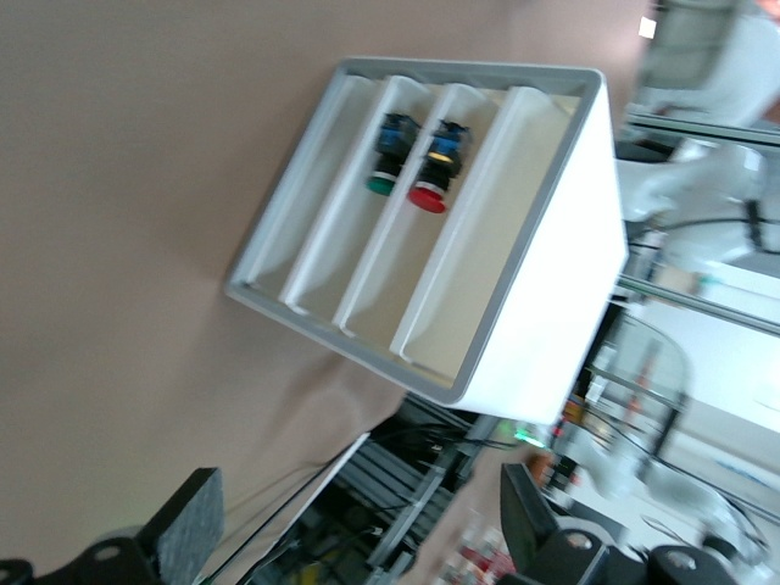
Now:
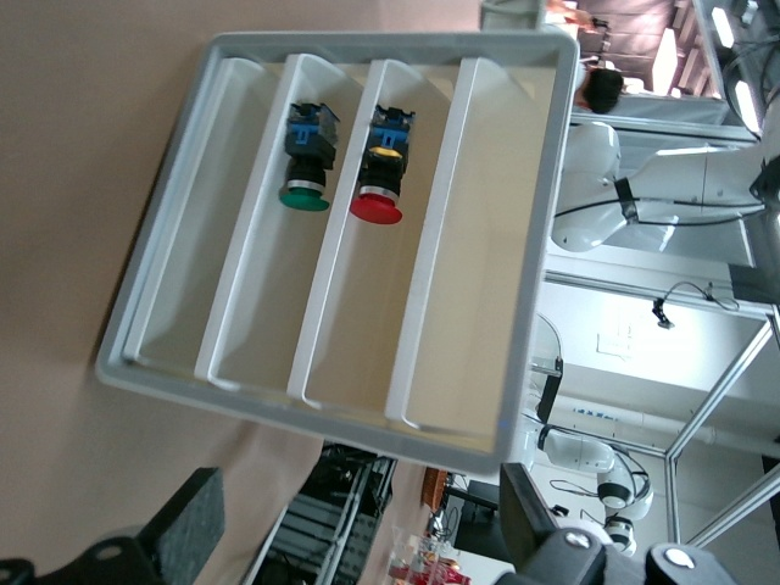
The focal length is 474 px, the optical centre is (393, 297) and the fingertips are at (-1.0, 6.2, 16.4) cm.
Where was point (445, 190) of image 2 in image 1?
[471, 191]
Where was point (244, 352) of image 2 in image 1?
[319, 293]
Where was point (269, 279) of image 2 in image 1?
[346, 242]
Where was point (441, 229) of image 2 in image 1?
[462, 220]
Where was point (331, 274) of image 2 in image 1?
[381, 242]
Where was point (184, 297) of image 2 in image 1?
[290, 247]
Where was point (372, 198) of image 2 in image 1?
[423, 191]
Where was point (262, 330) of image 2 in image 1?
[333, 279]
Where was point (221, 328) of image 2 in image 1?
[303, 270]
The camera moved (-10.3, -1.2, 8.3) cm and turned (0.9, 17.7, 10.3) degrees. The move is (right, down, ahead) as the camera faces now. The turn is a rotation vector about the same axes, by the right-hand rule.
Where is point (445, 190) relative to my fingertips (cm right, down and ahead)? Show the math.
Same point in image 1: (471, 191)
Lens distortion: small
Without the rotation = (471, 191) rotated by (-0.9, -17.7, -10.3) degrees = (304, 199)
Parallax in x = 304 - 445 = -141 px
Pixels from centre = 304 - 393 = -89 px
Depth = (focal length · move right - pixels from centre · move ahead) / parallax = (474 · (-10.3) - (-89) · 8.3) / (-141) = (-4882.2 - (-738.7)) / (-141) = -4143.5 / (-141) = 29.4 cm
Right of the camera = (x - centre x) · depth / focal length = (445 - 393) · 29.4 / 474 = 3.2 cm
Down from the camera = (y - centre y) · depth / focal length = (190 - 297) · 29.4 / 474 = -6.6 cm
From the fingertips = (right, down, depth) - fingertips = (3.2, -6.6, 29.4) - (-1.0, 6.2, 16.4) = (4.2, -12.8, 13.0) cm
If I closed now, would that point be between the fingertips? no
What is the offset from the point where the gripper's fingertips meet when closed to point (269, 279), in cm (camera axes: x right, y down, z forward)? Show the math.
Same point in image 1: (346, 242)
Lens distortion: small
Without the rotation = (346, 242) rotated by (-0.9, -17.7, -10.3) degrees = (180, 269)
Parallax in x = 180 - 269 = -89 px
Pixels from centre = 180 - 393 = -213 px
Depth = (focal length · move right - pixels from centre · move ahead) / parallax = (474 · (-10.3) - (-213) · 8.3) / (-89) = (-4882.2 - (-1767.9)) / (-89) = -3114.3 / (-89) = 35.0 cm
Right of the camera = (x - centre x) · depth / focal length = (269 - 393) · 35.0 / 474 = -9.2 cm
Down from the camera = (y - centre y) · depth / focal length = (279 - 297) · 35.0 / 474 = -1.3 cm
From the fingertips = (right, down, depth) - fingertips = (-9.2, -1.3, 35.0) - (-1.0, 6.2, 16.4) = (-8.2, -7.5, 18.6) cm
If I closed now, would that point be between the fingertips? no
